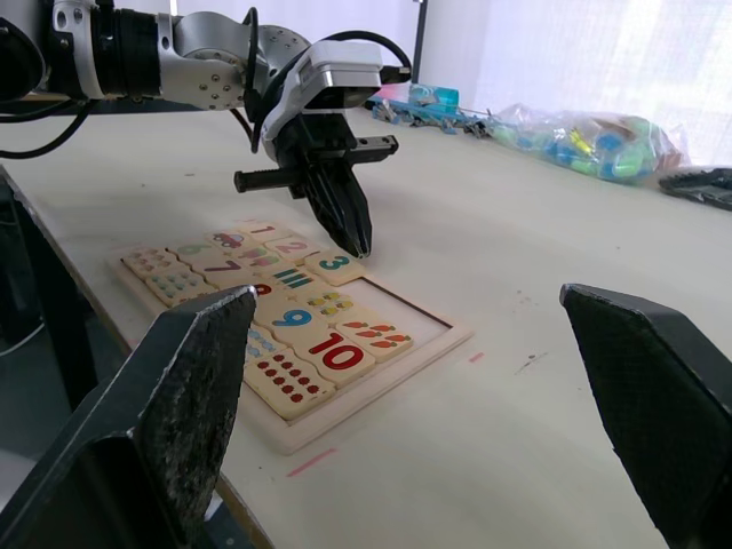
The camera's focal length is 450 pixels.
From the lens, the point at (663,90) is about 0.76 metres away.
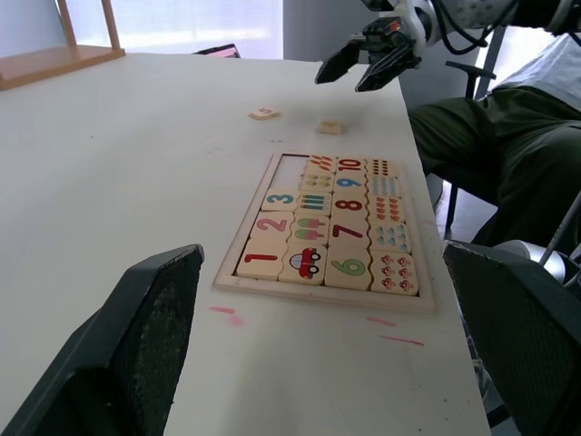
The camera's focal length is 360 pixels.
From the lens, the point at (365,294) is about 0.21 metres away.
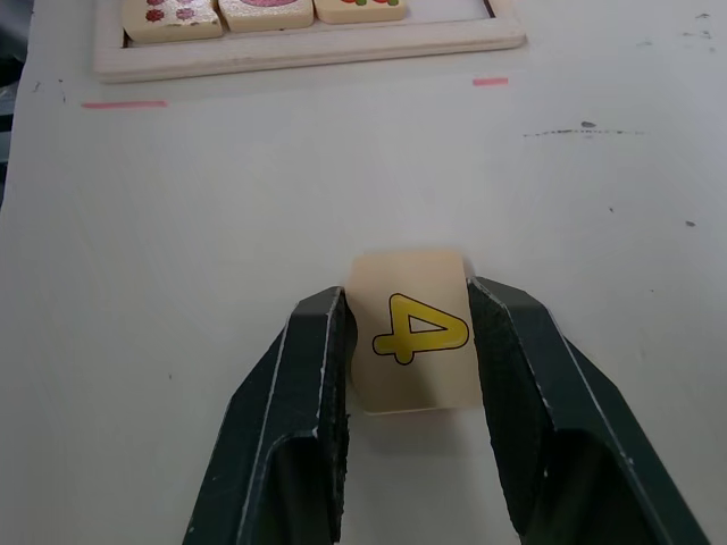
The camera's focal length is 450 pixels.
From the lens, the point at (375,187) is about 0.12 metres away.
